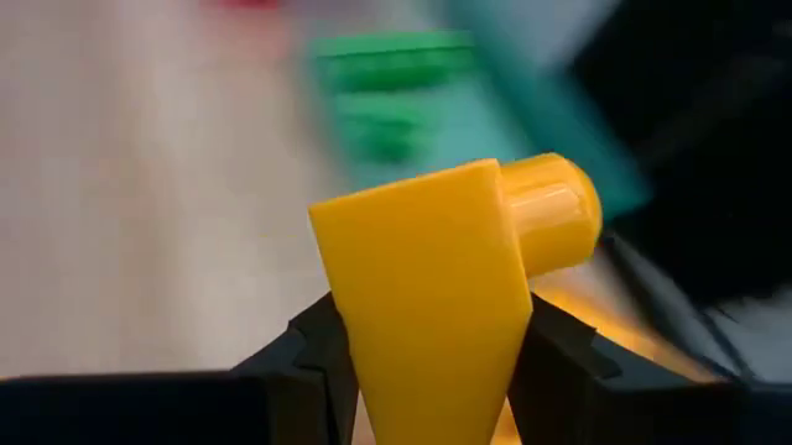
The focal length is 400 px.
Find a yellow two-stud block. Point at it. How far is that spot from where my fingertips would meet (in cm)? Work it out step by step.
Where the fingertips would meet: pixel (437, 291), depth ≈ 10.9 cm
Yellow two-stud block: pixel (436, 240), depth ≈ 7.7 cm
Ahead = object depth - fingertip depth = 7.7 - 10.9 = -3.2 cm
Right of the fingertips ≈ -0.3 cm
Down from the fingertips ≈ -1.5 cm
Distance = sqrt(ahead^2 + right^2 + down^2) = sqrt((-3.2)^2 + (-0.3)^2 + (-1.5)^2) = 3.5 cm
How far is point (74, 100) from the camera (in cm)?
27.9
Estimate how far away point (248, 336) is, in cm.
23.9
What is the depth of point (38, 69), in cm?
28.3
